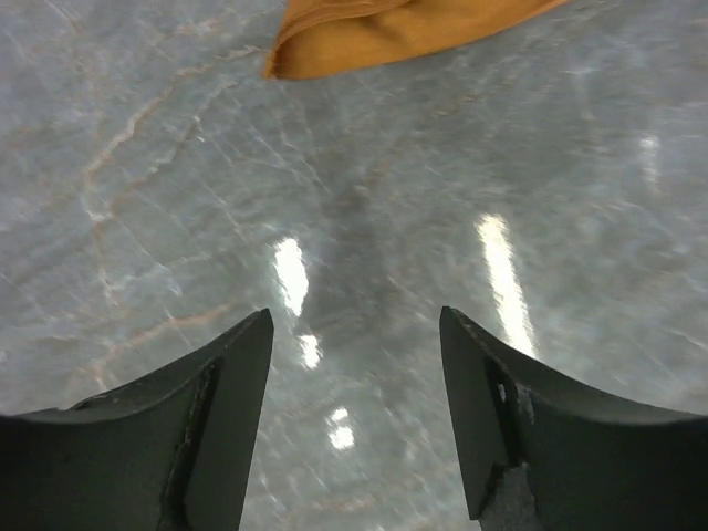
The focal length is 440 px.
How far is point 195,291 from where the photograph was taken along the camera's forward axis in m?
0.215

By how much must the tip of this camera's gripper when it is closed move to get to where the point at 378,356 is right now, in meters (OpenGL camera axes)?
(0.011, -0.026, -0.067)

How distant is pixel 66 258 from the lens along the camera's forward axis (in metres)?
0.216

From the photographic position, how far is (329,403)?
0.722 feet

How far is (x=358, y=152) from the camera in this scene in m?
0.205

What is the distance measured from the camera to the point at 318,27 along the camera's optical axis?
0.616 ft

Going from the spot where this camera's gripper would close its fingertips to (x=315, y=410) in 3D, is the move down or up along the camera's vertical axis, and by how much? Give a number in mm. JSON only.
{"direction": "down", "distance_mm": 55}

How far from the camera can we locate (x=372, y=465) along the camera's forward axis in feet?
0.732

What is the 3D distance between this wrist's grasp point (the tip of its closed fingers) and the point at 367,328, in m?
0.067

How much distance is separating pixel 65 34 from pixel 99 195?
76mm

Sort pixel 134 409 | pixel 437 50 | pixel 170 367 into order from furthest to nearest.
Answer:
pixel 437 50
pixel 170 367
pixel 134 409

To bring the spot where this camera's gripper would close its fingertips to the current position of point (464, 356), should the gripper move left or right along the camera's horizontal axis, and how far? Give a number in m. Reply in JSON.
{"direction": "right", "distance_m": 0.031}

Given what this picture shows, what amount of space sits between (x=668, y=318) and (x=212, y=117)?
0.789ft

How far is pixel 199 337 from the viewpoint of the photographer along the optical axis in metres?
0.218

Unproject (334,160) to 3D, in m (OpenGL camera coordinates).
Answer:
(-0.012, 0.050, -0.206)

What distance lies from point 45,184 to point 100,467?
0.210 metres

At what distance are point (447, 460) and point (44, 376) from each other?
214 millimetres

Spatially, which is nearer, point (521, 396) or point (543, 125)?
point (521, 396)

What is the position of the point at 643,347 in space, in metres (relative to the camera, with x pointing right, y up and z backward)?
(0.140, -0.040, -0.211)

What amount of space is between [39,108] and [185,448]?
0.210 m

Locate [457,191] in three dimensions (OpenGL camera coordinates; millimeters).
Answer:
(46, 36, -205)

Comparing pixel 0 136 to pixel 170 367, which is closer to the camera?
pixel 170 367

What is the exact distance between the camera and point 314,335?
0.709 ft

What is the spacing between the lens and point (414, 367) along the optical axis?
21.6 cm

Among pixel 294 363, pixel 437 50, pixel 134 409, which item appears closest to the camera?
pixel 134 409

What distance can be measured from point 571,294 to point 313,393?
0.136m
